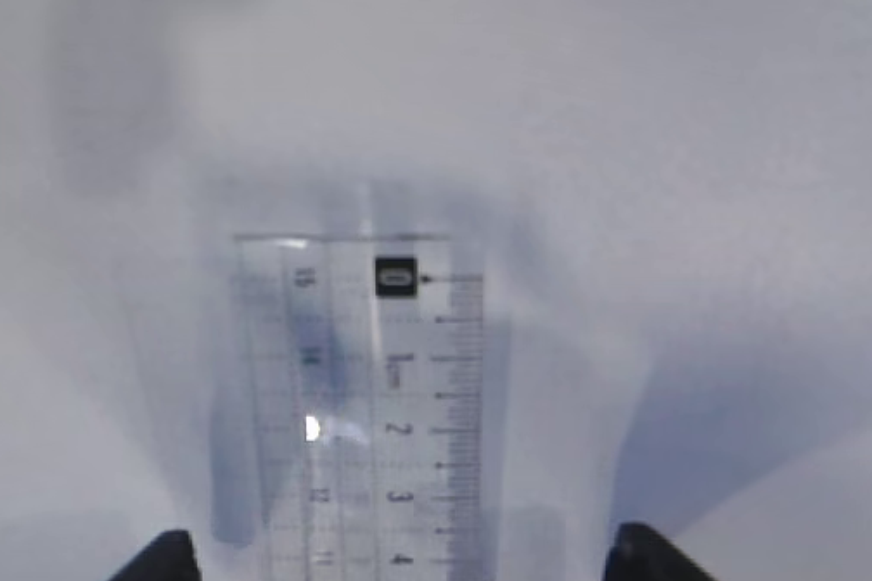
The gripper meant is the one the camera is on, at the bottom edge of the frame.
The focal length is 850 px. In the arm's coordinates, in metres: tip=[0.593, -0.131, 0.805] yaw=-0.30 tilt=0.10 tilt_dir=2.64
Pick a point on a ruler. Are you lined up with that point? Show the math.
Ruler: pixel (367, 426)
Going straight down, the gripper lands at: (394, 552)
Gap right in the image ≈ -0.003 m
Gap up in the image ≈ 0.024 m
Image right, in the arm's axes = (cos(yaw), sin(yaw)) = (cos(-0.30), sin(-0.30)) = (0.955, -0.296)
Image up, in the arm's axes = (-sin(yaw), cos(yaw)) = (0.296, 0.955)
Move = gap right · image right + gap up · image up = -0.003 · (0.955, -0.296) + 0.024 · (0.296, 0.955) = (0.004, 0.024) m
Target = tip + move = (0.593, -0.131) + (0.004, 0.024) = (0.597, -0.107) m
Length of the move = √(0.004² + 0.024²) = 0.024 m
Lined up (within 0.02 m)? 0.024 ≥ 0.02, so no
